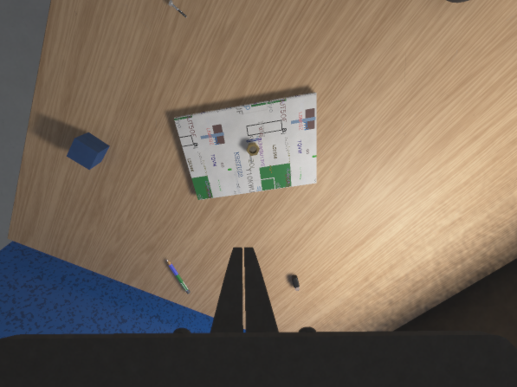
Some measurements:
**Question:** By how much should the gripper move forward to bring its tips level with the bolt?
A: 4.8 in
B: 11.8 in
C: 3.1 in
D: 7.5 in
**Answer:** B: 11.8 in

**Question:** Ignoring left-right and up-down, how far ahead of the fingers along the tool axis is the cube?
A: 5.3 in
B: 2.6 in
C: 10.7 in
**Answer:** C: 10.7 in

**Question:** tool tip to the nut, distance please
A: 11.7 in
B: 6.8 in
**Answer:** A: 11.7 in

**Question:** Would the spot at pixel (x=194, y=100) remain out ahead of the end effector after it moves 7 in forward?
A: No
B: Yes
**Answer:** B: Yes

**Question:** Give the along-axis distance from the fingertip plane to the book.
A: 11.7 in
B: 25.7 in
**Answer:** A: 11.7 in

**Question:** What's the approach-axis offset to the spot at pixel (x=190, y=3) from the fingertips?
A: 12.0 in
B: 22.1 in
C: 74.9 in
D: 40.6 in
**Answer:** A: 12.0 in

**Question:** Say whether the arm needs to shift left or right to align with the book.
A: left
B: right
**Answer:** A: left

